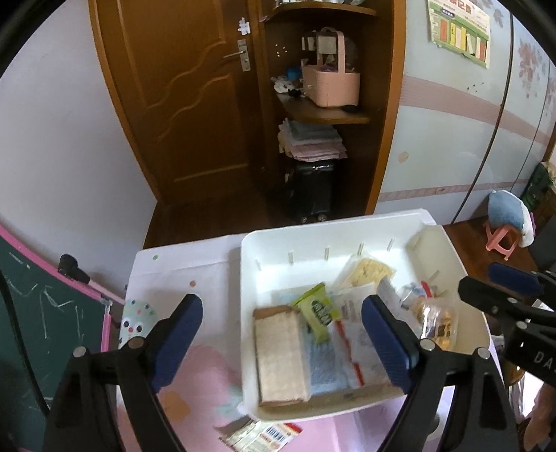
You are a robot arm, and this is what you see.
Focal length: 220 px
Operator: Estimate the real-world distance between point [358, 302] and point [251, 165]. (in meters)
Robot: ~1.299 m
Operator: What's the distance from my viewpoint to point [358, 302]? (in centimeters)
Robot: ~26.1 cm
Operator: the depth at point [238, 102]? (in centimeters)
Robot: ~110.5 cm
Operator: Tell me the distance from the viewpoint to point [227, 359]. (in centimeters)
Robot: ~27.2 cm
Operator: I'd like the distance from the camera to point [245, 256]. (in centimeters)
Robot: ~29.4 cm
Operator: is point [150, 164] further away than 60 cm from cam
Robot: yes
